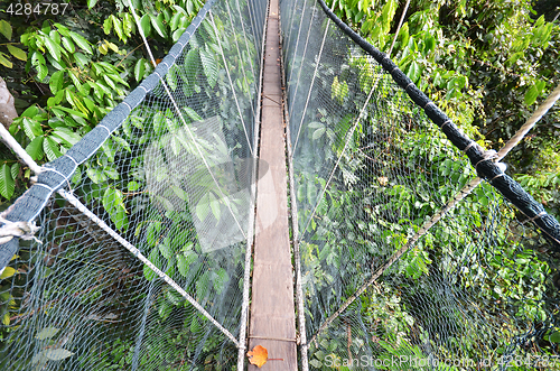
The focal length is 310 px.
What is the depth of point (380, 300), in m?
1.997
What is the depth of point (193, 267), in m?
1.901
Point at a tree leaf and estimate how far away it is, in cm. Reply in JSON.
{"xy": [208, 66], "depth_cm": 220.3}
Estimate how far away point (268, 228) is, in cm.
264.4
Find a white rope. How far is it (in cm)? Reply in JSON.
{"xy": [231, 82], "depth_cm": 248.5}
